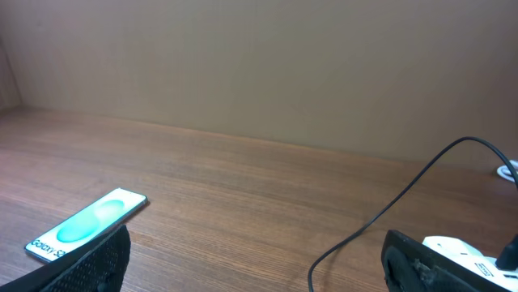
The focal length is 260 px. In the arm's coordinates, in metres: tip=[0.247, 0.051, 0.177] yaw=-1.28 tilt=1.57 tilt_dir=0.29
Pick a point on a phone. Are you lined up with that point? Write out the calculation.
Phone: at (99, 217)
Going straight down, the gripper lands: below the image
Gap right in the image ~ -0.215 m
Gap up in the image ~ 0.219 m
Image right, in the arm's axes = (cos(yaw), sin(yaw)) = (cos(-1.28), sin(-1.28)) = (0.287, -0.958)
Image up, in the arm's axes = (-sin(yaw), cos(yaw)) = (0.958, 0.287)
Move = gap right * image right + gap up * image up = -0.215 * (0.287, -0.958) + 0.219 * (0.958, 0.287) = (0.148, 0.269) m
New position = tip + move = (0.247, 0.051) + (0.148, 0.269) = (0.395, 0.320) m
Distance to move = sqrt(0.148**2 + 0.269**2) = 0.307 m
Lined up (within 0.02 m)? 0.307 >= 0.02, so no
